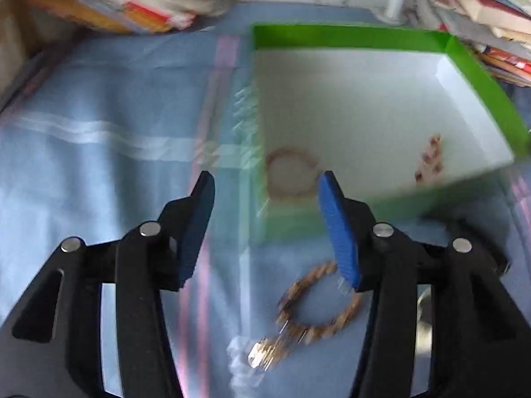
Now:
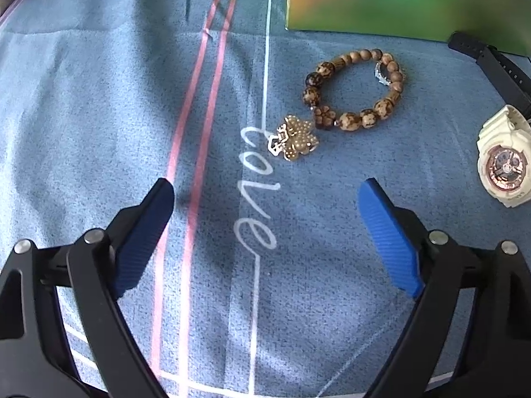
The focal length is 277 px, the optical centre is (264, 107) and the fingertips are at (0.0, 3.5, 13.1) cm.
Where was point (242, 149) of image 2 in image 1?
[229, 362]
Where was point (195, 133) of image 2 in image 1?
[194, 350]
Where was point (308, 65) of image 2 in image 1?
[281, 284]
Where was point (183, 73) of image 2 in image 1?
[175, 293]
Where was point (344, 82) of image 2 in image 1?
[312, 295]
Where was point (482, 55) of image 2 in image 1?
[452, 227]
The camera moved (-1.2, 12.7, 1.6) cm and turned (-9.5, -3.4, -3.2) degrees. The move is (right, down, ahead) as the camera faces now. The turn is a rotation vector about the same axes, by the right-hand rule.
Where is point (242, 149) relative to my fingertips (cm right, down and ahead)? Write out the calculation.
In image 1: (229, 362)
Lens distortion: too large to triangulate
Depth by eye ≈ 14.2 cm
Right of the camera = (x − centre x) × depth / focal length = (242 − 264) × 14.2 / 277 = -1.1 cm
Down from the camera = (y − centre y) × depth / focal length = (149 − 107) × 14.2 / 277 = 2.2 cm
Offset = (right, down, depth) − fingertips = (-1.1, 2.2, 14.2) − (0.0, 3.5, 13.1) = (-1.1, -1.3, 1.1) cm
Would closing now pinch that exact spot? maybe
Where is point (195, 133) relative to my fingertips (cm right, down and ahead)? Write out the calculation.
In image 1: (194, 350)
Lens distortion: too large to triangulate
Depth by eye ≈ 14.6 cm
Right of the camera = (x − centre x) × depth / focal length = (195 − 264) × 14.6 / 277 = -3.6 cm
Down from the camera = (y − centre y) × depth / focal length = (133 − 107) × 14.6 / 277 = 1.4 cm
Offset = (right, down, depth) − fingertips = (-3.6, 1.4, 14.6) − (0.0, 3.5, 13.1) = (-3.6, -2.1, 1.5) cm
Would closing now pinch that exact spot? no
